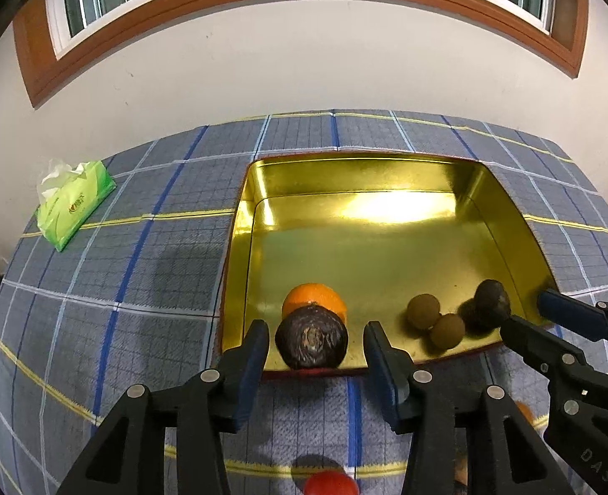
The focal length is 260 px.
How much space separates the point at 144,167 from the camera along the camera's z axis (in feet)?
1.10

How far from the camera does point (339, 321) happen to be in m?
0.13

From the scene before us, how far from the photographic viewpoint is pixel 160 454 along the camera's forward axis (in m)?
0.05

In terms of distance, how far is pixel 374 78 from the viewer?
44.4 cm

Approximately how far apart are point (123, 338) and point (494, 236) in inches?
14.38

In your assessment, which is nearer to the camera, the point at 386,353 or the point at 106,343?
the point at 386,353

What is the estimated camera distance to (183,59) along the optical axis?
383mm

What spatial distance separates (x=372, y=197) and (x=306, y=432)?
8.47 inches

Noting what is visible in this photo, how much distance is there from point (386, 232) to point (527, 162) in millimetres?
358

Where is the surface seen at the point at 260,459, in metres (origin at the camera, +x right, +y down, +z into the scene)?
(-0.030, 0.133, 0.121)

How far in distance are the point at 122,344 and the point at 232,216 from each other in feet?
0.53

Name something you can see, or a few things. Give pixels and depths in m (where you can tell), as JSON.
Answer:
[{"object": "plaid cloth", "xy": [104, 278], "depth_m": 0.213}, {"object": "green tissue pack", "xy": [75, 207]}, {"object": "orange", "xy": [314, 301]}, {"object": "red fruit", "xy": [331, 493]}, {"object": "dark fruit", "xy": [312, 342], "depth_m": 0.122}, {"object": "gold tray", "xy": [397, 177], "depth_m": 0.239}]

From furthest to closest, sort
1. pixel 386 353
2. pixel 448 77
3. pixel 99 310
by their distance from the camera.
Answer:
1. pixel 448 77
2. pixel 99 310
3. pixel 386 353

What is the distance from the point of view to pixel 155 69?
0.39 m

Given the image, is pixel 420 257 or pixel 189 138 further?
pixel 189 138

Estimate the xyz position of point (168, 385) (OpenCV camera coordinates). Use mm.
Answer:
(-102, 100, 152)

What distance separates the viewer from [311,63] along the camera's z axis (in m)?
0.42

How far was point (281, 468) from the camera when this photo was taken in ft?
0.38
